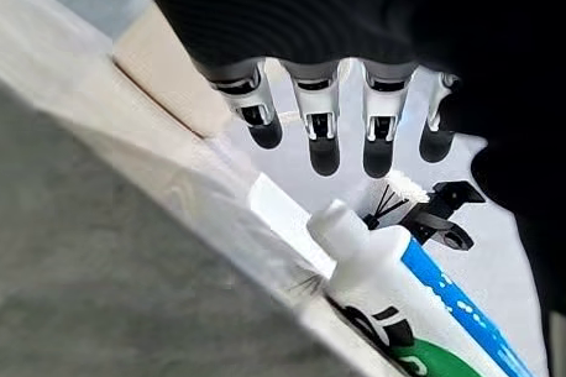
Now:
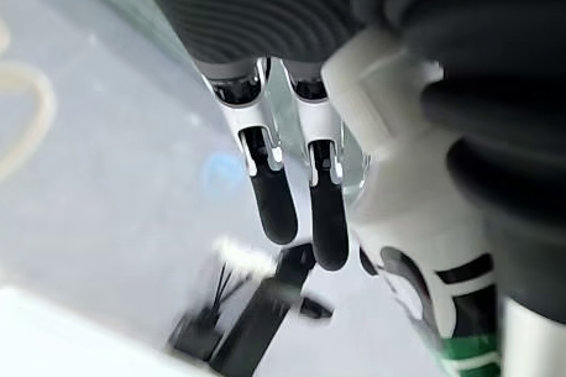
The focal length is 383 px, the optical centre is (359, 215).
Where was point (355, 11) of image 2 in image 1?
on the gripper
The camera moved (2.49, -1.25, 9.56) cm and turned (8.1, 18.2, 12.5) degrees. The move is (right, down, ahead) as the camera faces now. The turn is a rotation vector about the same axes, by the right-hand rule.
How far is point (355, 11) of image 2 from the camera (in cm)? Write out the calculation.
Match in image 1: it moves with the camera, so can't triangulate
Depth by eye ≈ 6.8 cm
